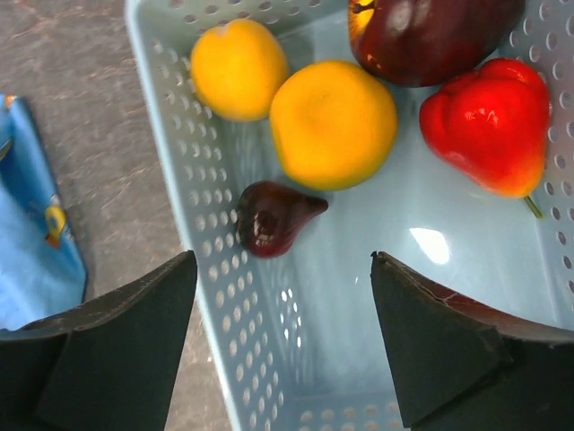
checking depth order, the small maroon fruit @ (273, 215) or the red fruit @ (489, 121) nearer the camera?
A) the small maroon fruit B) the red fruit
B
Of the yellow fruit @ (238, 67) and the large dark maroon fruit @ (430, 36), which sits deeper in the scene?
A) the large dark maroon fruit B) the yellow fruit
B
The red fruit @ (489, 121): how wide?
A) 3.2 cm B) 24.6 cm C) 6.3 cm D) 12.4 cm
C
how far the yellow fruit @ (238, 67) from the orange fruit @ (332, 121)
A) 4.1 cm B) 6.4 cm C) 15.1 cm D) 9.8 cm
B
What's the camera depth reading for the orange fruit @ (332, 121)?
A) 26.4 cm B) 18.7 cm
B
